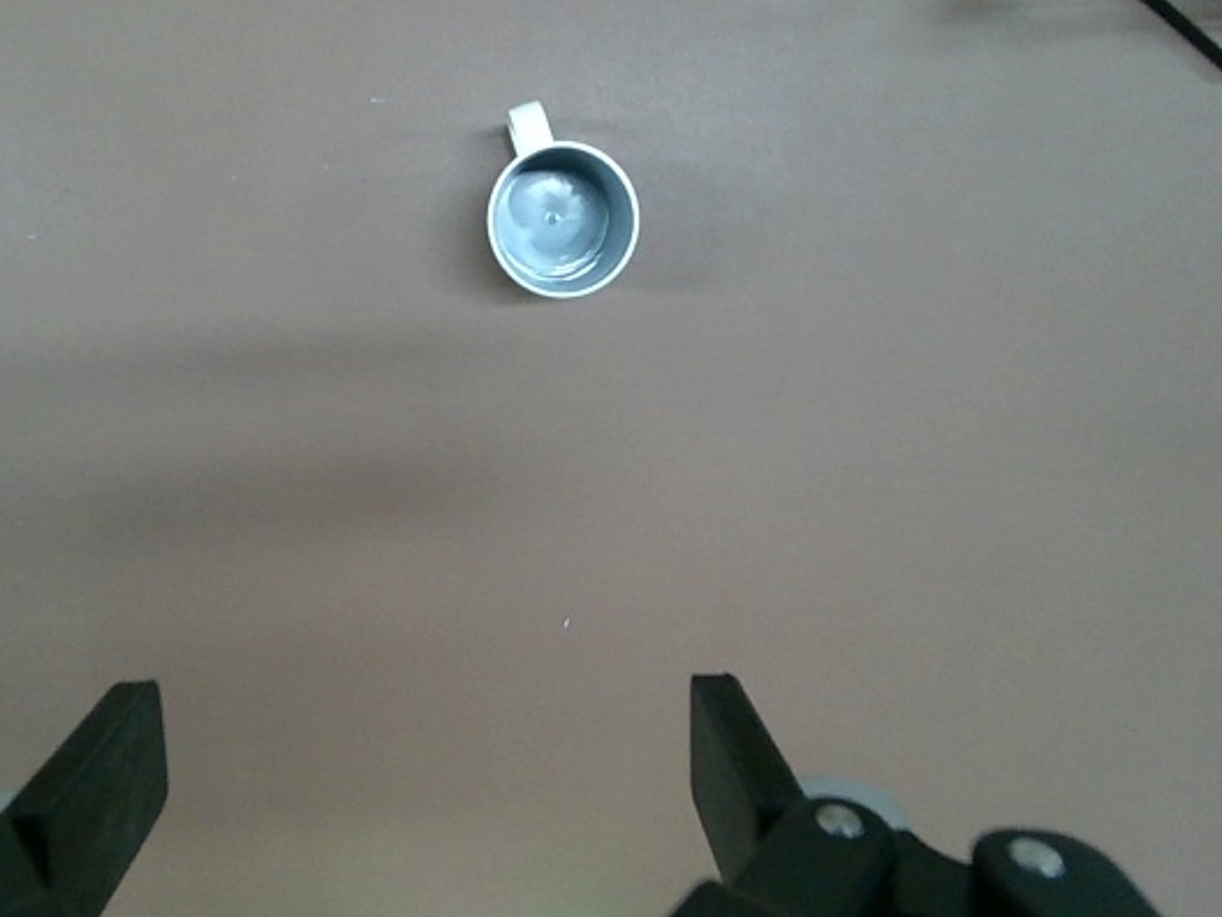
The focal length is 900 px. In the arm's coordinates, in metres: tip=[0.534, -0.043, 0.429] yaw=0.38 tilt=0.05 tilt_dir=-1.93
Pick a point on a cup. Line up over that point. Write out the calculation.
Cup: pixel (563, 204)
Where the gripper would land: (488, 353)
Offset right in the picture: about 0.049 m
Offset up in the picture: about 0.097 m
Picture right, in the arm's axes = (cos(yaw), sin(yaw)) = (cos(0.38), sin(0.38)) = (0.929, 0.371)
Picture up, in the arm's axes = (-sin(yaw), cos(yaw)) = (-0.371, 0.929)
Move = offset right * picture right + offset up * picture up = 0.049 * (0.929, 0.371) + 0.097 * (-0.371, 0.929) = (0.010, 0.108) m
Goal = tip + move = (0.534, -0.043) + (0.010, 0.108) = (0.544, 0.065) m
Length of the move = sqrt(0.010^2 + 0.108^2) = 0.108 m
Already lined up (within 0.02 m)? 0.108 >= 0.02, so no
